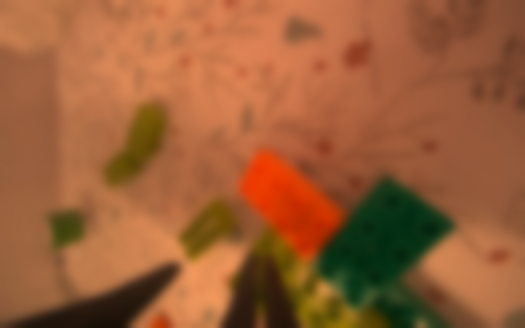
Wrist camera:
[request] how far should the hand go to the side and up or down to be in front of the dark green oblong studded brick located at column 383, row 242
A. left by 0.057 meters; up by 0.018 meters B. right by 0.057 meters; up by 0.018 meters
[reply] B
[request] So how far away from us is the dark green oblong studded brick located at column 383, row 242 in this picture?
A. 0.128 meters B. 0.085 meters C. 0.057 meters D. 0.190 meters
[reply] B
